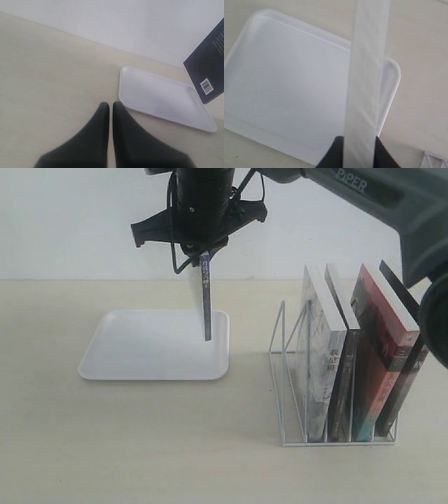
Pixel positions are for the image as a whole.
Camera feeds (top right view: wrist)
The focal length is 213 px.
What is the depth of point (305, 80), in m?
0.337
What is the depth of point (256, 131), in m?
0.316
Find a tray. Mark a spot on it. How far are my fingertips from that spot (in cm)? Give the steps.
Where the fingertips would meet: pixel (356, 151), depth ≈ 12.0 cm
Tray: pixel (284, 87), depth ≈ 33.3 cm
Forward = object depth - fingertip depth = 33.3 - 12.0 = 21.3 cm
Right of the fingertips ≈ -11.2 cm
Down from the fingertips ≈ -4.4 cm
Total distance = sqrt(forward^2 + right^2 + down^2) = sqrt(21.3^2 + (-11.2)^2 + (-4.4)^2) = 24.5 cm
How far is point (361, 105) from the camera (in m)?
0.075
